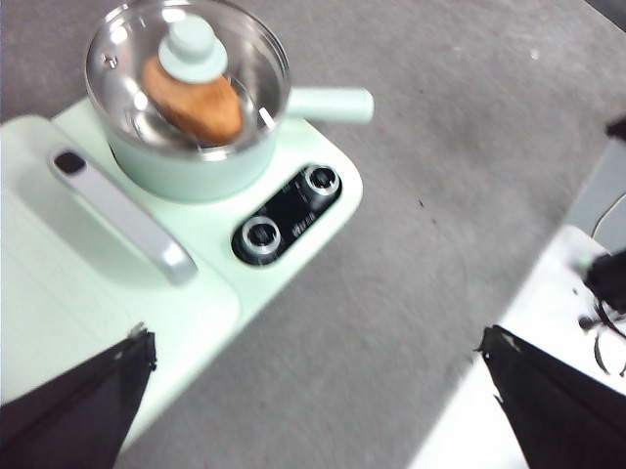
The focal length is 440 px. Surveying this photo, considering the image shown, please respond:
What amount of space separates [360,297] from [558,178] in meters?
0.327

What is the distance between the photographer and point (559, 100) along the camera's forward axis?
0.640m

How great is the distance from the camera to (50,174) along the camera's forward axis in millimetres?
357

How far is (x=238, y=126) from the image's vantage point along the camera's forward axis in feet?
1.228

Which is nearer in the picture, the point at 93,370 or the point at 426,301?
the point at 93,370

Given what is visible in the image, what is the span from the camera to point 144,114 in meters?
0.355

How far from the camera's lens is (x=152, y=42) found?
35.7cm

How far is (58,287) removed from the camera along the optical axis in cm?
33.0

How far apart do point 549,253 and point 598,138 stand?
8.49 inches

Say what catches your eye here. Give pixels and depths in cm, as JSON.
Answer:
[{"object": "potato", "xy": [194, 101], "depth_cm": 34.4}]

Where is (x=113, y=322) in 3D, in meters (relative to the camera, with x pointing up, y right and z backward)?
(-0.065, -0.152, -0.329)

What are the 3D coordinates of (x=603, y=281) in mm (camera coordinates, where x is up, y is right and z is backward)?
(-55, 329, -519)

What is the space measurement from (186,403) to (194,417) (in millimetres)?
15

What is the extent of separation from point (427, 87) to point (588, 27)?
0.336 m

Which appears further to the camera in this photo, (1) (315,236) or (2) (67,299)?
(1) (315,236)

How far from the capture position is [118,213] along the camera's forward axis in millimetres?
321

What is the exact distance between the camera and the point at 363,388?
17.34 inches

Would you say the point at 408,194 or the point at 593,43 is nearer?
the point at 408,194
